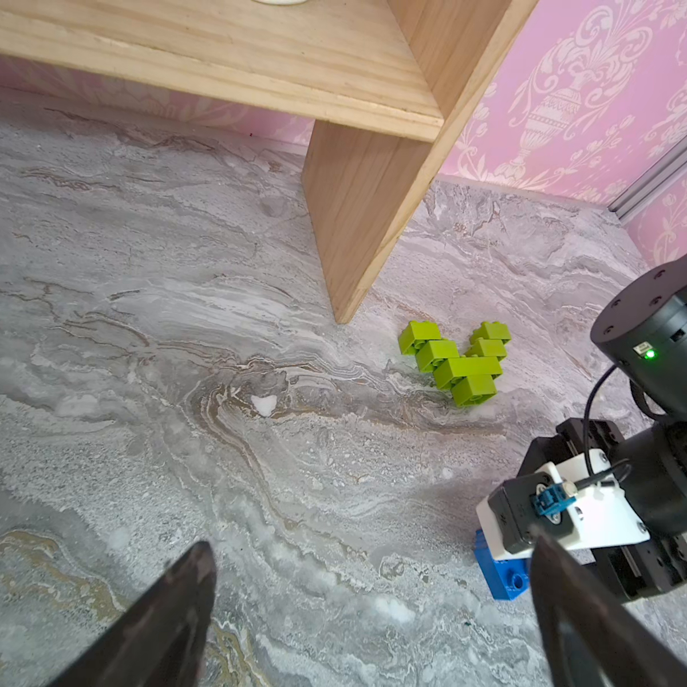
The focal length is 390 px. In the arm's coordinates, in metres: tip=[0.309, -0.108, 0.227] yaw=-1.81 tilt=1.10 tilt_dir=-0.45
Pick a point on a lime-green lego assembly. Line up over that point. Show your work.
Lime-green lego assembly: at (468, 373)
Going straight down, the gripper lands at: (252, 590)
Gap right in the image ≈ 0.177 m
Gap up in the image ≈ 0.175 m
Image right, in the arm's axes = (cos(yaw), sin(yaw)) = (cos(-1.81), sin(-1.81)) = (-0.237, -0.972)
Image up, in the arm's axes = (-sin(yaw), cos(yaw)) = (0.972, -0.237)
Move = gap right × image right + gap up × image up = 0.177 × (-0.237, -0.972) + 0.175 × (0.972, -0.237) = (0.128, -0.214) m
Goal = tip + move = (0.309, -0.108) + (0.128, -0.214) = (0.437, -0.322) m
Length of the move = √(0.128² + (-0.214)²) = 0.249 m
Lined up to begin with (within 0.02 m)? 0.249 ≥ 0.02, so no
